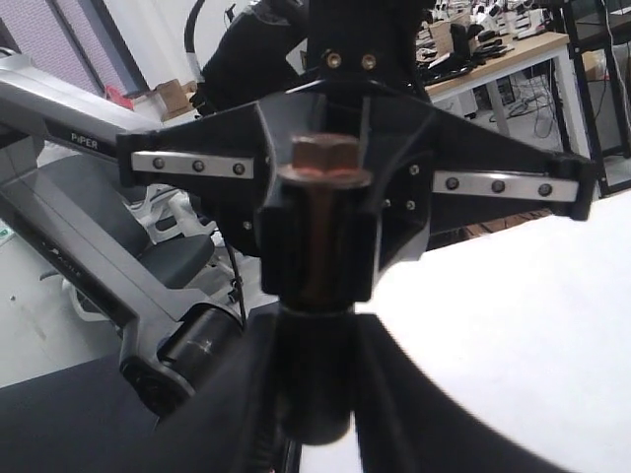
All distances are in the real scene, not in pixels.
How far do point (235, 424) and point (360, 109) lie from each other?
0.410ft

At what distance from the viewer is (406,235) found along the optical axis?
156 mm

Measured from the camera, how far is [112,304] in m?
0.45

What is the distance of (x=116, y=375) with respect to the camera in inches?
30.19

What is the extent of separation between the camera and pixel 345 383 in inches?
4.32

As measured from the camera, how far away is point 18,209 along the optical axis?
45.2cm

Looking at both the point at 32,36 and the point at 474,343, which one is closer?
the point at 474,343

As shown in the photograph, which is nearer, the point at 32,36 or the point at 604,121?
the point at 604,121

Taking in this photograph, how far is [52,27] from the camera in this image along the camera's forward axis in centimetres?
319.8

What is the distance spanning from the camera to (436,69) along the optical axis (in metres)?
1.70

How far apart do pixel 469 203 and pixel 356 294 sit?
0.09 meters

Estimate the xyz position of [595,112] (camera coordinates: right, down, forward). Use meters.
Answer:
(1.140, -0.414, 1.984)

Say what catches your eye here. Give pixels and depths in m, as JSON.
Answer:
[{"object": "dark sleeve", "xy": [313, 406], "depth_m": 0.109}, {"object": "bolt", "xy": [323, 165], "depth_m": 0.094}]

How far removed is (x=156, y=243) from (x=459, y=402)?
86.52 inches

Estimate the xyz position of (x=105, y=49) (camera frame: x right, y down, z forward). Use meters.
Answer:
(-1.484, -1.163, 3.433)

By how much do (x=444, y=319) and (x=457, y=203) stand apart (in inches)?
16.69

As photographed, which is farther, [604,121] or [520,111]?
[520,111]

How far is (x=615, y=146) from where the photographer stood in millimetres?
2046
